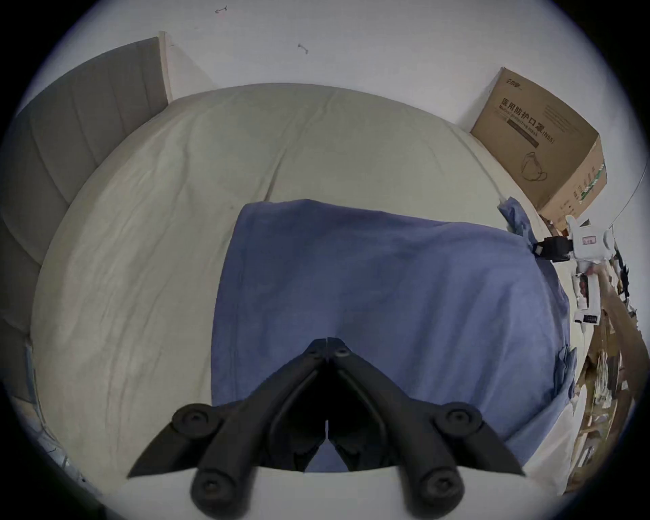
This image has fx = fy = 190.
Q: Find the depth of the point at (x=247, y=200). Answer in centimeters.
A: 19
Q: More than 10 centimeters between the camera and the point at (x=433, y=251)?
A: Yes.
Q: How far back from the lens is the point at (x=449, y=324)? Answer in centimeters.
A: 15
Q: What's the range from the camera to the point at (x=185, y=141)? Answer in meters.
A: 0.24
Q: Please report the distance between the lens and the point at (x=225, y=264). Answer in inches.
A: 6
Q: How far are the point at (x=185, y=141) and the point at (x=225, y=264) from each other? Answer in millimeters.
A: 294
